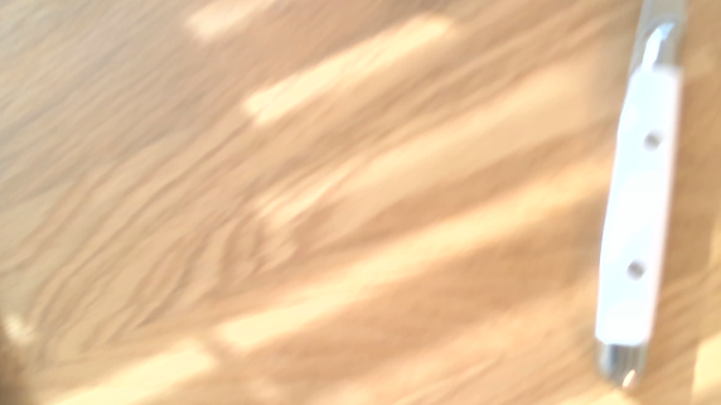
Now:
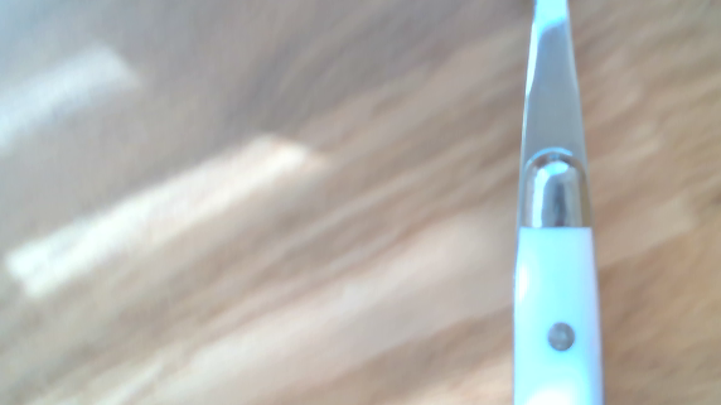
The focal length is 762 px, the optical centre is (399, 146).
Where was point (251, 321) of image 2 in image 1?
[410, 139]
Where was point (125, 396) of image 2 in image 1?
[323, 192]
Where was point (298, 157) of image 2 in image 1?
[442, 27]
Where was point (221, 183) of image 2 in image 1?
[389, 47]
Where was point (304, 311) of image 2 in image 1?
[446, 132]
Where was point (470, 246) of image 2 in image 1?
[561, 85]
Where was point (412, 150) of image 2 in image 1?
[521, 21]
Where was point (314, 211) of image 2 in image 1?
[453, 64]
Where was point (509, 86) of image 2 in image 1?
out of view
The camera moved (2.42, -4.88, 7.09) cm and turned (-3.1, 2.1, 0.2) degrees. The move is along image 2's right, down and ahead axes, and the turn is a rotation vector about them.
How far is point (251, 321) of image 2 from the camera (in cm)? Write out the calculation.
In image 1: (410, 139)
Lens distortion: small
With the camera's turn undone = (410, 139) rotated by (3.1, -2.1, -0.2) degrees = (382, 98)
Parallax in y = 98 - 321 = -223 px
Pixels from centre = 98 - 146 = -48 px
Depth = (focal length * move down - pixels from centre * move ahead) / parallax = (762 * (-4.88) - (-48) * 7.09) / (-223) = (-3718.56 - (-340.32)) / (-223) = -3378.24 / (-223) = 15.1 cm
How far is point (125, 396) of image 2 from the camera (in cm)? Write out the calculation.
In image 1: (323, 192)
Lens distortion: small
With the camera's turn undone = (323, 192) rotated by (3.1, -2.1, -0.2) degrees = (295, 151)
Parallax in y = 151 - 396 = -245 px
Pixels from centre = 151 - 146 = 5 px
Depth = (focal length * move down - pixels from centre * move ahead) / parallax = (762 * (-4.88) - 5 * 7.09) / (-245) = (-3718.56 - 35.45) / (-245) = -3754.01 / (-245) = 15.3 cm
